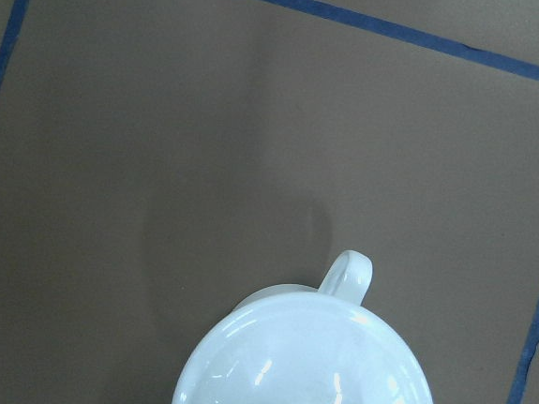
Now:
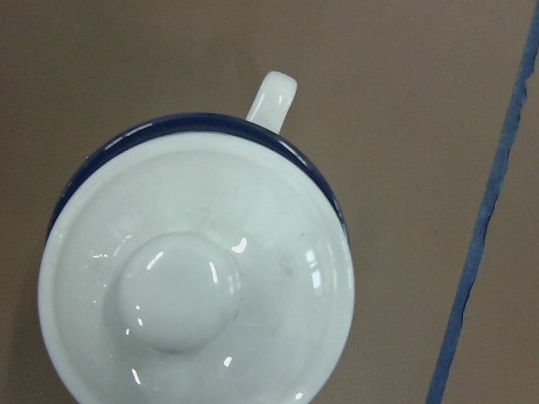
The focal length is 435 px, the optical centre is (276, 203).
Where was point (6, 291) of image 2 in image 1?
[106, 399]
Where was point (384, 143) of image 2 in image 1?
[438, 289]
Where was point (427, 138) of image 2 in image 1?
[476, 286]
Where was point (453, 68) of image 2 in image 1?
[500, 227]
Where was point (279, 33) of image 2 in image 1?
[350, 192]
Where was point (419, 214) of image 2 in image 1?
[467, 352]
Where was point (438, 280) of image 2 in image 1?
out of view
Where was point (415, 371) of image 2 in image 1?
out of view
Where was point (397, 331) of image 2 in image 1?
out of view
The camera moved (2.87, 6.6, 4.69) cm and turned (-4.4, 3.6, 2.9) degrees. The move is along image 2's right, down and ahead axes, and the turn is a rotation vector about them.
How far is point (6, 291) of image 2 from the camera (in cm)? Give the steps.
In image 1: (106, 399)
Lens distortion: small
With the camera's turn undone = (106, 399) rotated by (4.4, -3.6, -2.9) degrees = (89, 373)
Shift in x = 89 - 6 = 83 px
Pixels from centre = 89 - 276 = -187 px
Depth = (focal length · move right - pixels from centre · move ahead) / shift = (435 · 2.87 - (-187) · 4.69) / 83 = (1248.45 - (-877.03)) / 83 = 2125.48 / 83 = 25.6 cm
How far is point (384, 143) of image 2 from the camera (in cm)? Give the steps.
In image 1: (438, 289)
Lens distortion: small
With the camera's turn undone = (438, 289) rotated by (4.4, -3.6, -2.9) degrees = (409, 246)
Shift in y = 246 - 143 = 103 px
Pixels from centre = 246 - 203 = 43 px
Depth = (focal length · move down - pixels from centre · move ahead) / shift = (435 · 6.6 - 43 · 4.69) / 103 = (2871 - 201.67) / 103 = 2669.33 / 103 = 25.9 cm
